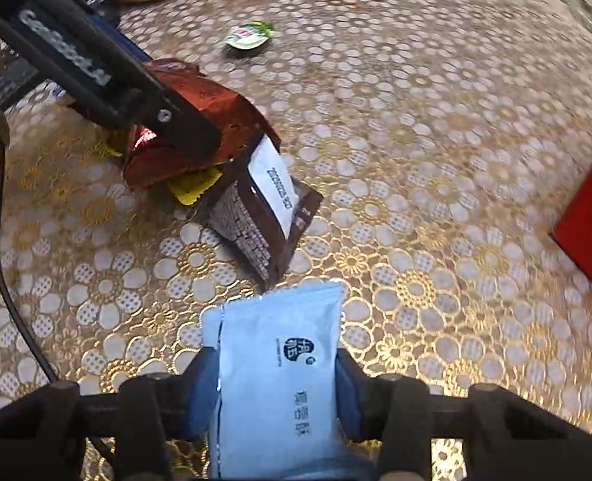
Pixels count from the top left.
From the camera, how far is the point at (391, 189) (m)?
0.234 m
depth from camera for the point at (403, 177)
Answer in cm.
23.9 cm
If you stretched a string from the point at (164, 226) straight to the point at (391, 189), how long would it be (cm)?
12.2 cm
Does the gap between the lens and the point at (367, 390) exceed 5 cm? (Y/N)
Y
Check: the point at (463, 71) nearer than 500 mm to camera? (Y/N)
Y
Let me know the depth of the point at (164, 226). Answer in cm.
21.7 cm
